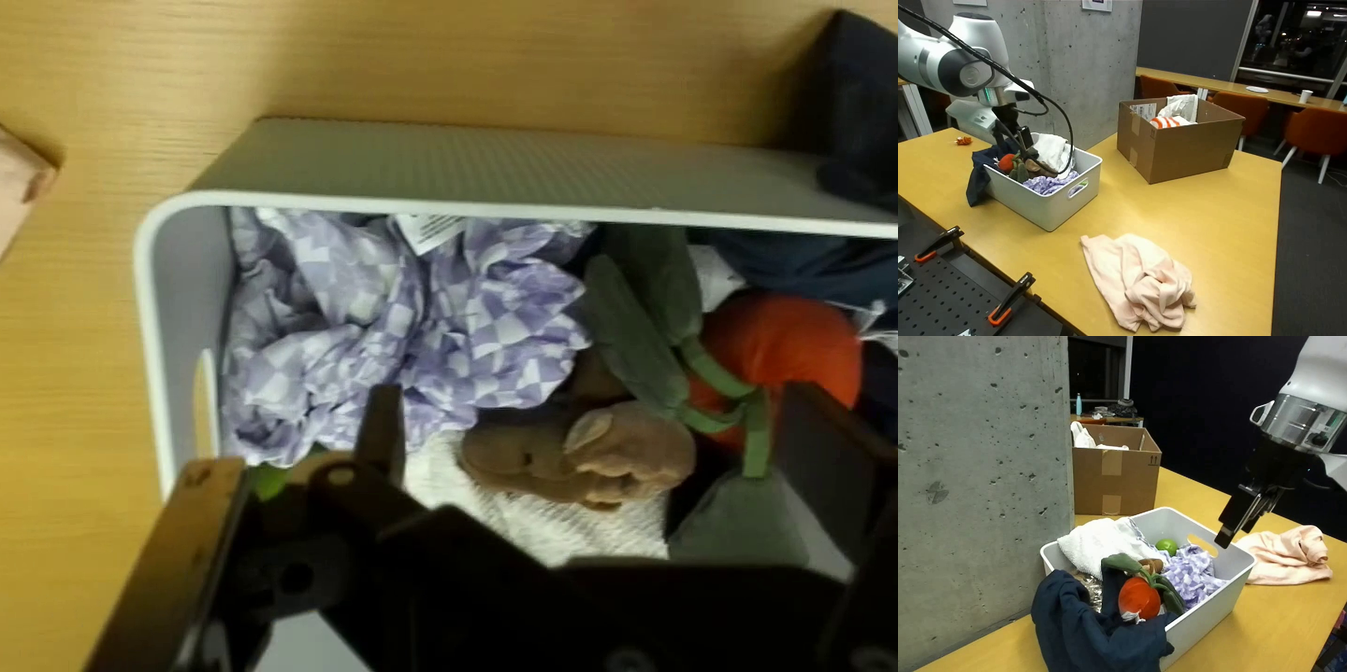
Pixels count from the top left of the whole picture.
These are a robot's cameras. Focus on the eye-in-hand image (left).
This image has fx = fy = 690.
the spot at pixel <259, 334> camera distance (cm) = 35.0
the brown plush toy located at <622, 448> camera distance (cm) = 34.1
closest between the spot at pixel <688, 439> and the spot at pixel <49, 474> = spot at pixel <688, 439>
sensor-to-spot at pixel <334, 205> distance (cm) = 23.9
